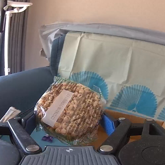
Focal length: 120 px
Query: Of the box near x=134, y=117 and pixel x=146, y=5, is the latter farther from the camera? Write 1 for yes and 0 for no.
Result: 1
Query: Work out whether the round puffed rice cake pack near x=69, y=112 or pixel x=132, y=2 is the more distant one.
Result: pixel x=132, y=2
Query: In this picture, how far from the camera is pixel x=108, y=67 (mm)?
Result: approximately 672 millimetres
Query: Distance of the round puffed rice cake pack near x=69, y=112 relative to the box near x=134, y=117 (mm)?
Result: approximately 368 millimetres
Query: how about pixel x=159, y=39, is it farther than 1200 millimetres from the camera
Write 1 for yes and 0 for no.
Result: 0
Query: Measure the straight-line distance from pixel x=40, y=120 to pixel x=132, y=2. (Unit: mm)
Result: approximately 925 millimetres
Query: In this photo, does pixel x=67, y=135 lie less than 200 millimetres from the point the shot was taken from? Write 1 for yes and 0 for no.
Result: 1
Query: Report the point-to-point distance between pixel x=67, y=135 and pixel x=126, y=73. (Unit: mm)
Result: approximately 606 millimetres
